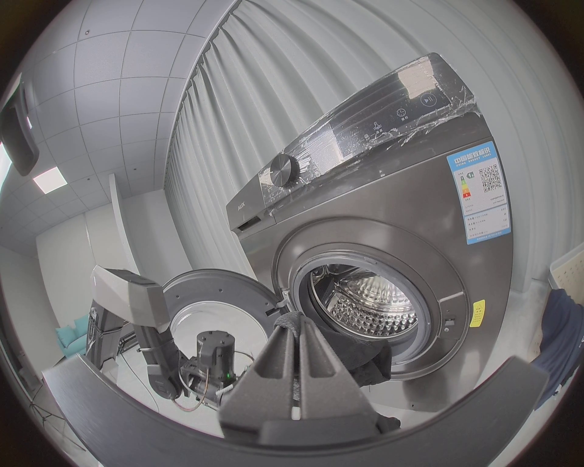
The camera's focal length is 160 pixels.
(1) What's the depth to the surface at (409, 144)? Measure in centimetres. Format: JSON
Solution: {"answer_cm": 14.6}
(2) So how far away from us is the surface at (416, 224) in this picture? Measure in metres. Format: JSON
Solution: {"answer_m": 0.175}
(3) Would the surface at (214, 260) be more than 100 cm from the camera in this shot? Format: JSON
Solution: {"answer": true}
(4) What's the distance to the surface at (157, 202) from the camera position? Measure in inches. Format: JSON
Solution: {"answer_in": 129.8}
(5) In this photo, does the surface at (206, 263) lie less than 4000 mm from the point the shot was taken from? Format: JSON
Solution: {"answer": true}
